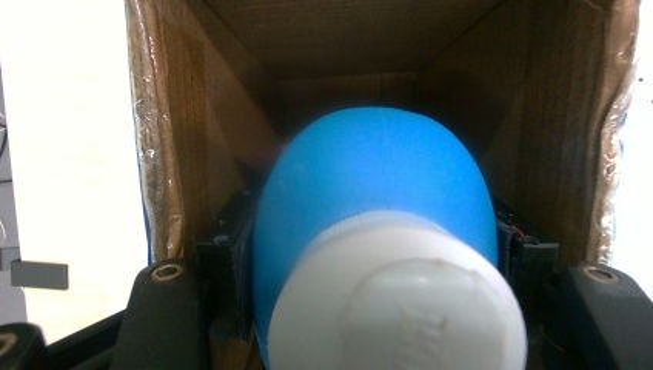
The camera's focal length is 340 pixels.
<question>From the camera, how far is the bright blue bottle located at column 378, row 178 in cm?</question>
<answer>7.0 centimeters</answer>
<question>distance from the bright blue bottle located at column 378, row 178 to the white cap located at column 396, row 301 in cm?</question>
<answer>2.6 centimeters</answer>
<question>Say the depth of the white cap located at column 396, row 301. In cm, please.</question>
<answer>5.3 centimeters</answer>
<question>At what distance from the camera does the point at column 11, row 182 appear in cm?</question>
<answer>26.2 centimeters</answer>
<question>Along the viewing direction, how far away is the point at column 384, row 265 in cm?</question>
<answer>5.4 centimeters</answer>
<question>How far is the point at column 439, row 43 from where the picture was taken in cm?</question>
<answer>14.7 centimeters</answer>
<question>Out of the point at column 140, row 326 and the point at column 228, row 28, which one is the farther away?</question>
<answer>the point at column 228, row 28</answer>
<question>Based on this photo, what's the distance between the point at column 439, row 43 and the point at column 228, row 28 in cm?</question>
<answer>9.0 centimeters</answer>
